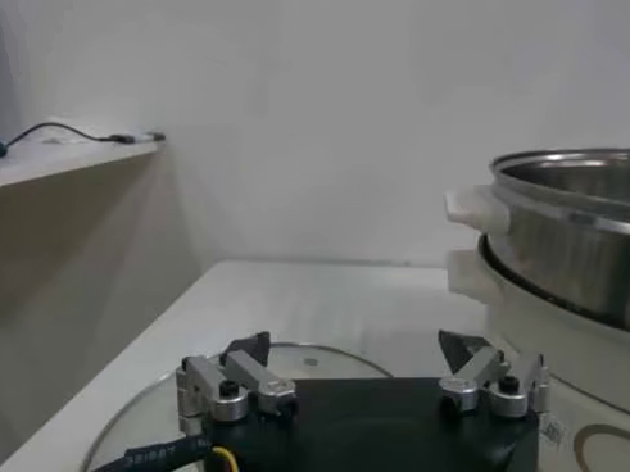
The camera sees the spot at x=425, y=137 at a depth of 0.64m.
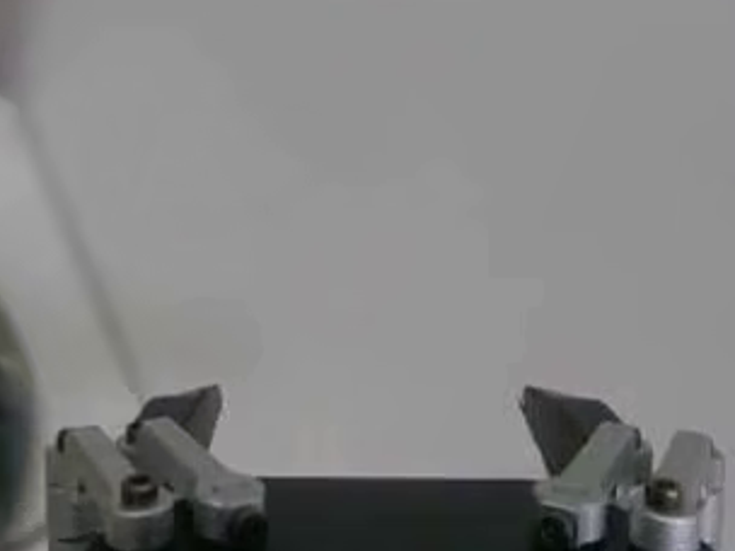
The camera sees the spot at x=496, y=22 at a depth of 0.40m.
